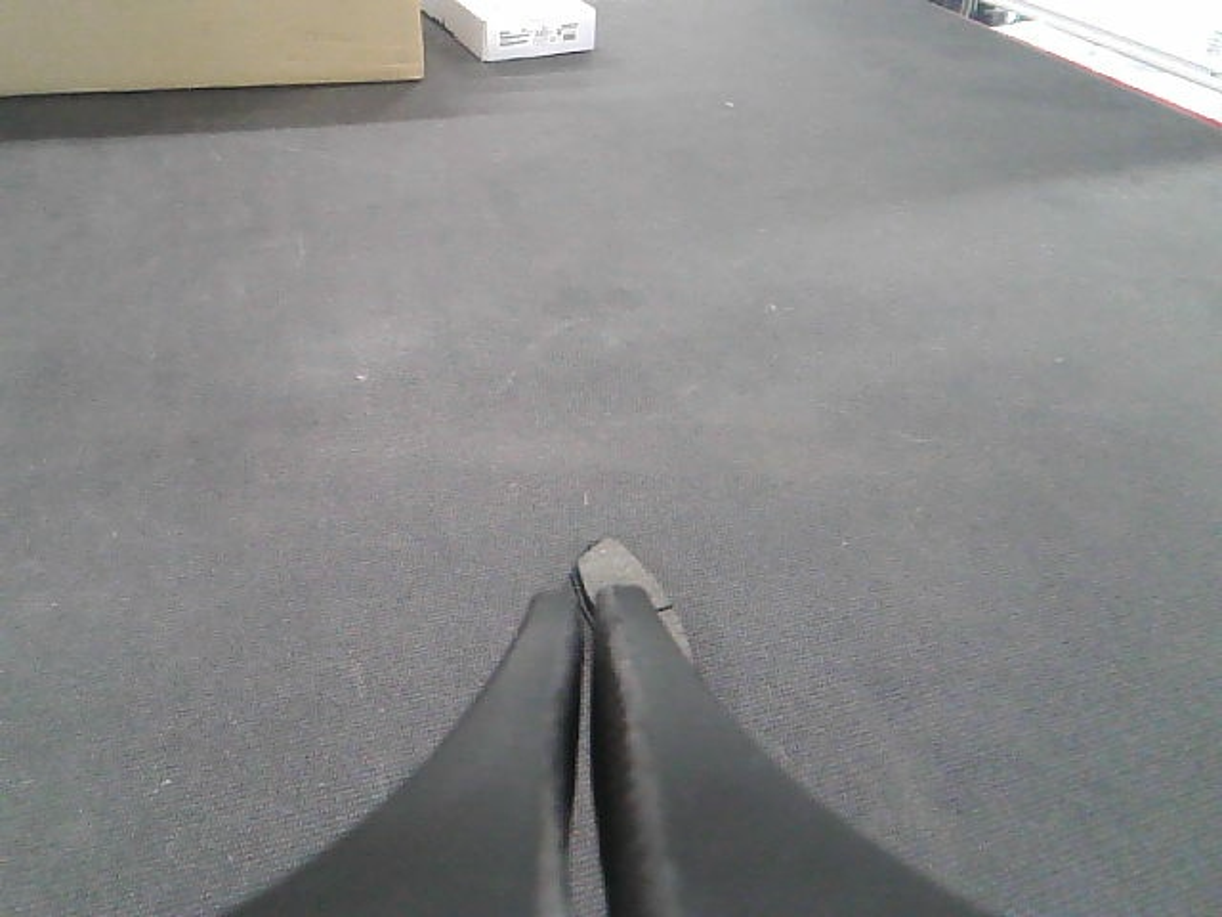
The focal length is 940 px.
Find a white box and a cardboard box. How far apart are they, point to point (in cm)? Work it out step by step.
White box: pixel (499, 29), depth ~ 105.8 cm
Cardboard box: pixel (62, 46), depth ~ 90.4 cm
Difference across the image ~ 41.0 cm
Depth difference = 105.8 - 90.4 = 15.4 cm
Straight-line distance = sqrt(difference across the image**2 + depth difference**2) = sqrt(41.0**2 + 15.4**2) = 43.8 cm
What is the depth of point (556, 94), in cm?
98.8
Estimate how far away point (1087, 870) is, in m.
0.335
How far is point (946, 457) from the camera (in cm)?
51.7
